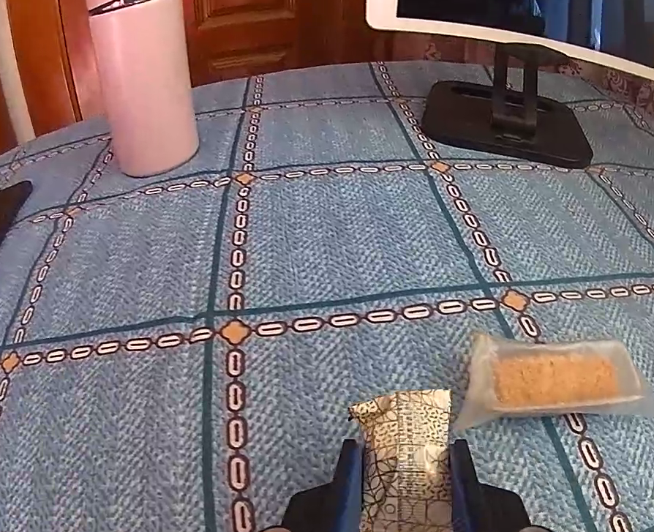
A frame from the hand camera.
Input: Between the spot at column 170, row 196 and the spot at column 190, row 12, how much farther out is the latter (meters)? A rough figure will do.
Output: 0.48
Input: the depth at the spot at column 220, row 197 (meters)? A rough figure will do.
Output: 0.27
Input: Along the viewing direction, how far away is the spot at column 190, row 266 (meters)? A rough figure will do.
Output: 0.22
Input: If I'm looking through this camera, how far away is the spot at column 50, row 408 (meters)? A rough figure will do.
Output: 0.16
